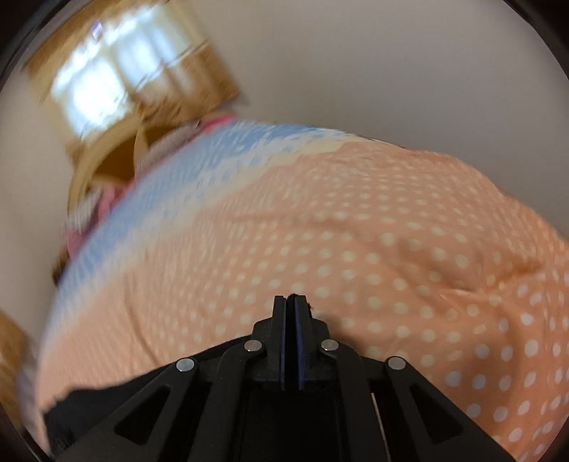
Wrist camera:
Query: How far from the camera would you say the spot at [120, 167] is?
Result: It's 1274 mm away.
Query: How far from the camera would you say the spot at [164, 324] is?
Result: It's 180 mm away.
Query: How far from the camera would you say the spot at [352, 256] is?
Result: It's 157 mm away.
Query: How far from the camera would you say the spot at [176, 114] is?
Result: It's 1278 mm away.
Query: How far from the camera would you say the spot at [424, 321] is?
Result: It's 108 mm away.
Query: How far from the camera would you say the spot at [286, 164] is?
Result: It's 323 mm away.
